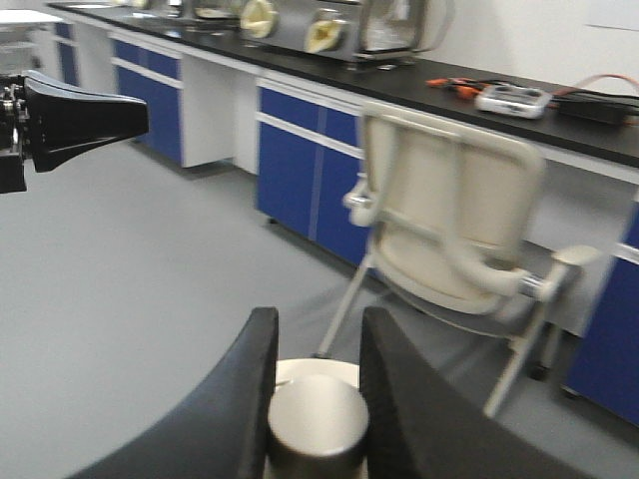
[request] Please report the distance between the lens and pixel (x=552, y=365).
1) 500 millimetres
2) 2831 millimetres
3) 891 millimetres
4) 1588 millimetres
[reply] 4
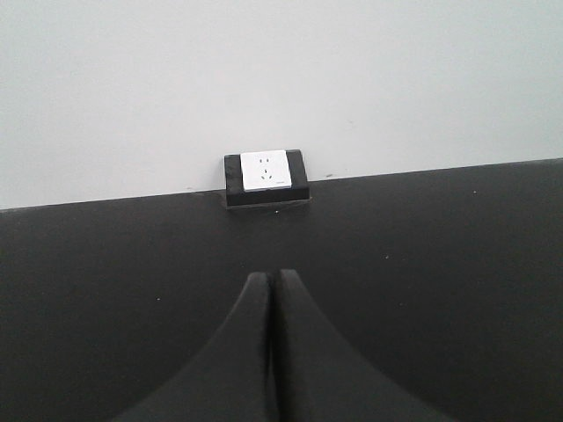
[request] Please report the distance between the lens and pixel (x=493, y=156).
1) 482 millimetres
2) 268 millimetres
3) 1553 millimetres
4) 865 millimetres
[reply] 4
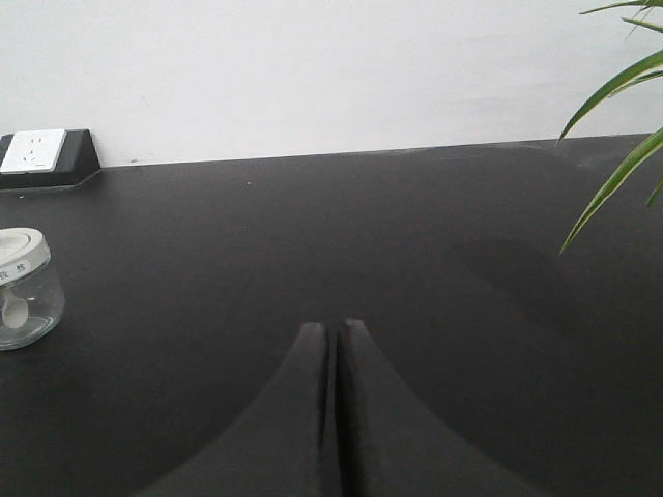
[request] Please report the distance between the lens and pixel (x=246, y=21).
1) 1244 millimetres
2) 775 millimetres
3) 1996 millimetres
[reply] 2
